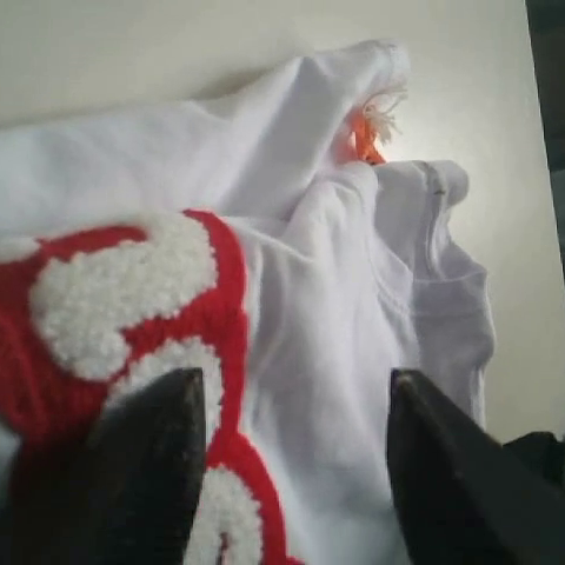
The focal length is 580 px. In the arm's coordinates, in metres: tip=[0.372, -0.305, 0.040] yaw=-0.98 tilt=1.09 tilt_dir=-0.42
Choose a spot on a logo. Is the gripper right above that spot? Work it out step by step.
Logo: pixel (118, 306)
Going straight down, the gripper lands at: (225, 404)
Error right in the picture ≈ -0.035 m
Error up in the picture ≈ 0.020 m
Picture right, in the arm's axes = (cos(yaw), sin(yaw)) = (cos(-0.98), sin(-0.98)) = (0.557, -0.830)
Picture up, in the arm's axes = (-sin(yaw), cos(yaw)) = (0.830, 0.557)
Move = error right · picture right + error up · picture up = -0.035 · (0.557, -0.830) + 0.020 · (0.830, 0.557) = (-0.003, 0.040) m
Target = tip + move = (0.372, -0.305) + (-0.003, 0.040) = (0.369, -0.265) m
Distance to move = √((-0.003)² + 0.040²) = 0.040 m
Lined up (within 0.02 m)? 0.040 ≥ 0.02, so no
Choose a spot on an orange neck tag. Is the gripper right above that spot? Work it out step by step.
Orange neck tag: pixel (366, 132)
Going straight down, the gripper lands at: (225, 404)
Error right in the picture ≈ 0.116 m
Error up in the picture ≈ 0.101 m
Picture right, in the arm's axes = (cos(yaw), sin(yaw)) = (cos(-0.98), sin(-0.98)) = (0.557, -0.830)
Picture up, in the arm's axes = (-sin(yaw), cos(yaw)) = (0.830, 0.557)
Move = error right · picture right + error up · picture up = 0.116 · (0.557, -0.830) + 0.101 · (0.830, 0.557) = (0.148, -0.040) m
Target = tip + move = (0.372, -0.305) + (0.148, -0.040) = (0.520, -0.345) m
Distance to move = √(0.148² + (-0.040)²) = 0.153 m
Lined up (within 0.02 m)? 0.153 ≥ 0.02, so no
